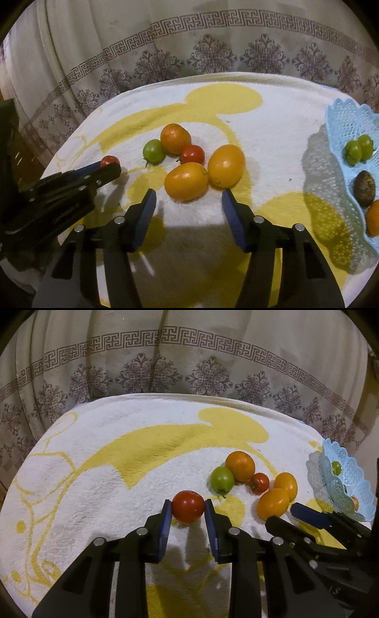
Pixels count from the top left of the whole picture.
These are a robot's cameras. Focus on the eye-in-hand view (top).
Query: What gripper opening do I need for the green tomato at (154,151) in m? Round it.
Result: 0.03 m
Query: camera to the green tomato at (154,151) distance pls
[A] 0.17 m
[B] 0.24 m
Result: [A]
